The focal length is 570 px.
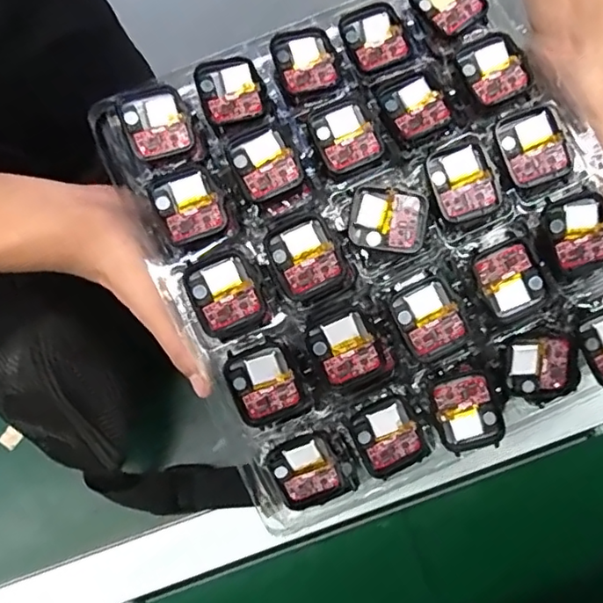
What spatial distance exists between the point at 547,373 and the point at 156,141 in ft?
0.871

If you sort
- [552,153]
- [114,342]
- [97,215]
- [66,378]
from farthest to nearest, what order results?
[114,342], [66,378], [97,215], [552,153]

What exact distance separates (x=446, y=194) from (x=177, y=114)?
0.548ft

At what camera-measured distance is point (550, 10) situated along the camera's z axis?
31.2cm

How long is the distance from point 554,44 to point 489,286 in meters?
0.152

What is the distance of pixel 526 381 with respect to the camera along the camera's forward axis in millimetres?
319

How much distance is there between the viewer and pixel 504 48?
0.320m

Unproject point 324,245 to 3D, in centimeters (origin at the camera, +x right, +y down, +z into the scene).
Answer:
(1.5, -3.2, 31.6)

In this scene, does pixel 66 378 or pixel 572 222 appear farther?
pixel 66 378

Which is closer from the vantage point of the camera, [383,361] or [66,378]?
[383,361]

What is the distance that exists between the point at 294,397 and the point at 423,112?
180 millimetres

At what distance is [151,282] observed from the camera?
336 millimetres

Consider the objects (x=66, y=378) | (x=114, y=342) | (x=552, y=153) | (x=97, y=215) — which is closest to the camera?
(x=552, y=153)

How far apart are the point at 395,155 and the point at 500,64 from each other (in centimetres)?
8.4

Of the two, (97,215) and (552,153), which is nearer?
(552,153)

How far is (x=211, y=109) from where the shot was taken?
1.114ft

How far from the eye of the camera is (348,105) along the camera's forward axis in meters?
0.328

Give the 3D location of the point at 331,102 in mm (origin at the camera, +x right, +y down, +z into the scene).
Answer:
(20, -119, 333)

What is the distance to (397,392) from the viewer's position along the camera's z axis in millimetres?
322

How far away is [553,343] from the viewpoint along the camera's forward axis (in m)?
0.314

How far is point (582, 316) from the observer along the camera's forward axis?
31.8 cm

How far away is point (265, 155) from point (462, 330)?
152 millimetres

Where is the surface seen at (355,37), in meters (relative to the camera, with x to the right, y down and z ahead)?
(0.035, -0.164, 0.343)
